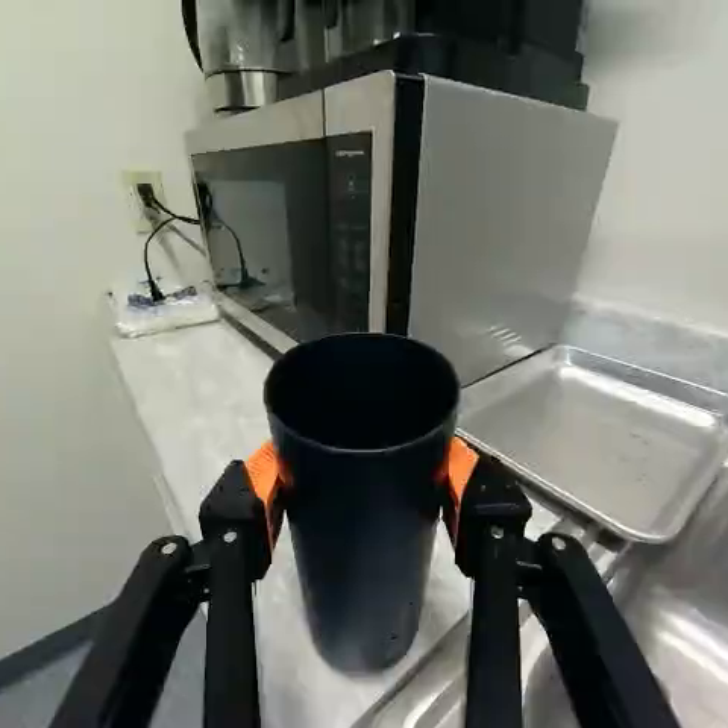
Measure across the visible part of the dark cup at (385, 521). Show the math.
Physical size ~ 17.1 cm
Edges: (350, 334), (409, 646)
Size in pixels = sqrt((409 - 350)**2 + (646 - 334)**2) = 318 px
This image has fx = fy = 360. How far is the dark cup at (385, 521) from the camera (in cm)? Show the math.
Depth = focal length * physical size / size in pixels = 360 * 17.1 / 318 = 19.4 cm
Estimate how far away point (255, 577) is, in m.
0.132
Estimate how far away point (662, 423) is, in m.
0.421
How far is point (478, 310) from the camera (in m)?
0.396
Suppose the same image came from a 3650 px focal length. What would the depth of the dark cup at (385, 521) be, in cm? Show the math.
Depth = focal length * physical size / size in pixels = 3650 * 17.1 / 318 = 196.3 cm
